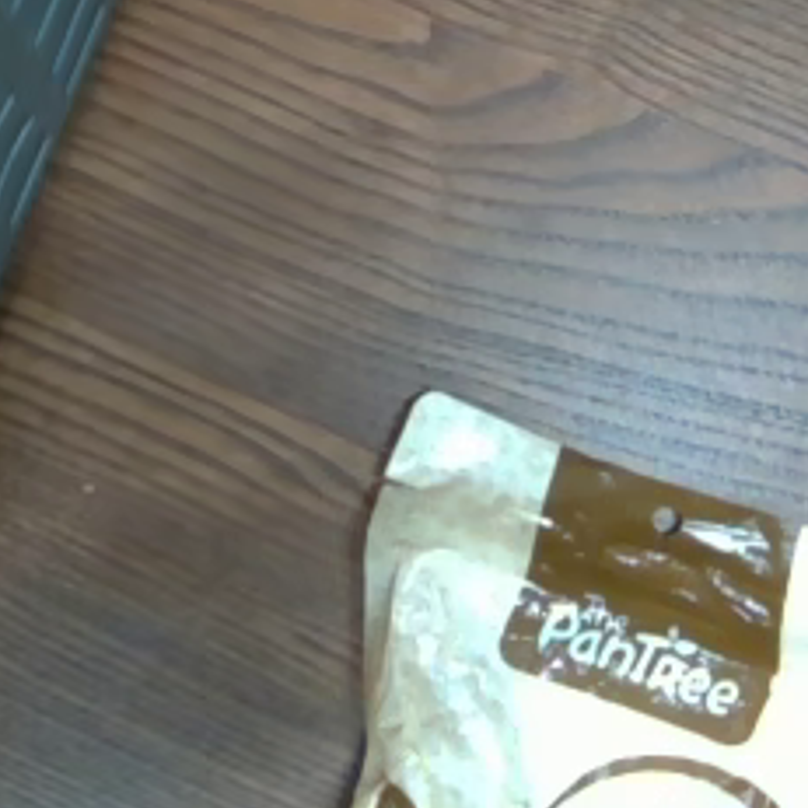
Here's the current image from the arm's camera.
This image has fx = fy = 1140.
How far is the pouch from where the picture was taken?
about 30.1 centimetres
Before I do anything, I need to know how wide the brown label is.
about 6.8 centimetres
